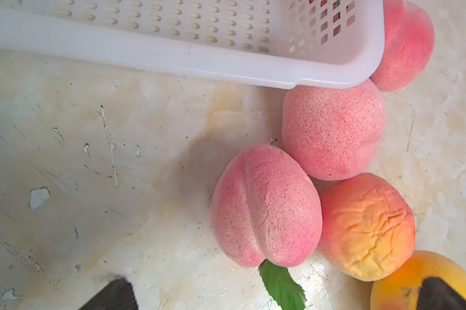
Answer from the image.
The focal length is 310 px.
would the wrinkled orange peach at (368, 233) be more than 3.1 cm across
[a] No
[b] Yes
b
